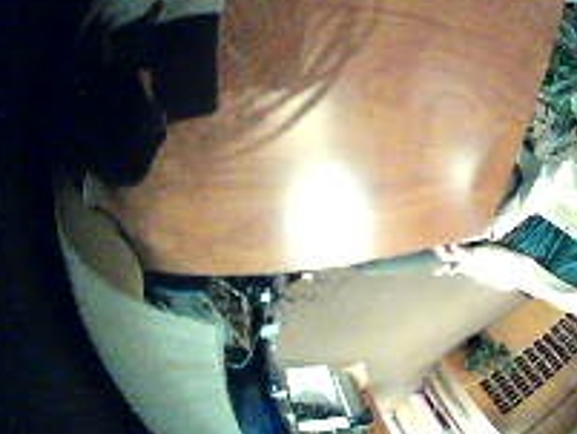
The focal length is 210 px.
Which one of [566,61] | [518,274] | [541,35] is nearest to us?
[541,35]

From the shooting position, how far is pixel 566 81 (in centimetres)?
9.3

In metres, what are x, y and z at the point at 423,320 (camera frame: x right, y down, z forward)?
(1.289, 1.241, 2.065)

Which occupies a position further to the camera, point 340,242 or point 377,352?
point 377,352

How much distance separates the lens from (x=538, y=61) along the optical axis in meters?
0.079

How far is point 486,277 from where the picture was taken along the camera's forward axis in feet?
1.605

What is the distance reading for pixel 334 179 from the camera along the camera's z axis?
0.668 feet

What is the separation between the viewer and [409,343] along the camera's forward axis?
245.6cm

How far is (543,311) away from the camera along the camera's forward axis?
84.77 inches

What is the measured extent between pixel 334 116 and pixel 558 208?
0.618 meters

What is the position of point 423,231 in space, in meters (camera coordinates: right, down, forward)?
(0.162, 0.024, 0.241)

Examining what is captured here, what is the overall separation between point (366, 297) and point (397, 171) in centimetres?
167.4

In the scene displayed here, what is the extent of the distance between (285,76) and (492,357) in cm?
487.9

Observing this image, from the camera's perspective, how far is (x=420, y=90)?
0.459 ft

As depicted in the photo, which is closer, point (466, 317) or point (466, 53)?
point (466, 53)

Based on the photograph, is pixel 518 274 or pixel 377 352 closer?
pixel 518 274

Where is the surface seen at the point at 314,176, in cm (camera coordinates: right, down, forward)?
(2.2, -3.5, 20.4)

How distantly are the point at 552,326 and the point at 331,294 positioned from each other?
471.7 cm

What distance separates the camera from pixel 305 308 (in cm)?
171.2

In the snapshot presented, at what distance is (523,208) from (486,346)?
4.419 m

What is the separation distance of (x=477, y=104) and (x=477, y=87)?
0.019 meters

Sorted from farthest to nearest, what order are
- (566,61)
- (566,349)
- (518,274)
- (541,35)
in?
(566,349), (518,274), (566,61), (541,35)

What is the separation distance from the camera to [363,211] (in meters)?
0.224
